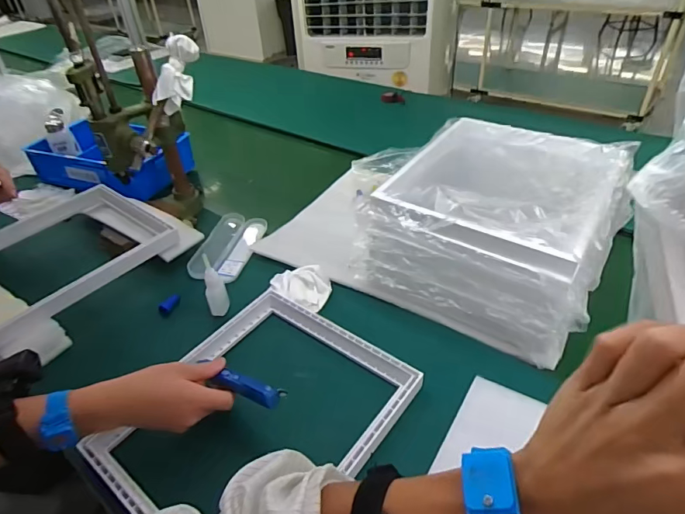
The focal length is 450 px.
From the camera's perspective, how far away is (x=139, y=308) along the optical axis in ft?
2.255

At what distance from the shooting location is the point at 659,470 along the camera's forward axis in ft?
0.635

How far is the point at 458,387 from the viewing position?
570 mm

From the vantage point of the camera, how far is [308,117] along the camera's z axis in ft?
4.971

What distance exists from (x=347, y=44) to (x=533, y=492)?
1701 mm

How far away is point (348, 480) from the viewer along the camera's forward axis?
316 millimetres

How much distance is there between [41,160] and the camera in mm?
925

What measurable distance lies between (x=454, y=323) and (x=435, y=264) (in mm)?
82

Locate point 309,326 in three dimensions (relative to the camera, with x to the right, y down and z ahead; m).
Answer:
(-0.049, 0.100, 0.648)

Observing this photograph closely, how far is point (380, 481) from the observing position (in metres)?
0.291

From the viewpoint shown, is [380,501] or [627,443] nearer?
[627,443]

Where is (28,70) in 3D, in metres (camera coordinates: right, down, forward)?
(-1.252, -0.743, 1.739)

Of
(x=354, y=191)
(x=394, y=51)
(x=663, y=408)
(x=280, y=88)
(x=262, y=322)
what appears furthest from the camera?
(x=394, y=51)

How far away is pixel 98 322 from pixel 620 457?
25.99 inches

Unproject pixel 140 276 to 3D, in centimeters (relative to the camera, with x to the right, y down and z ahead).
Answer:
(-33.0, 3.2, 72.2)

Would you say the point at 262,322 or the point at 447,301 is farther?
the point at 262,322

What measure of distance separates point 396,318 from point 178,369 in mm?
322

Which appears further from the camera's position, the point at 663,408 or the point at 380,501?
the point at 380,501

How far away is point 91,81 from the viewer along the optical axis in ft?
2.234

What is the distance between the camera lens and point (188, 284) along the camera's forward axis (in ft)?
2.484

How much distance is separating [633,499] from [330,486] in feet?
0.577

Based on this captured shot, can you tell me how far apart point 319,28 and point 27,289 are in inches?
56.04

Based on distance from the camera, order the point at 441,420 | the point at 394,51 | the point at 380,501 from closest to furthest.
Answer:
the point at 380,501
the point at 441,420
the point at 394,51
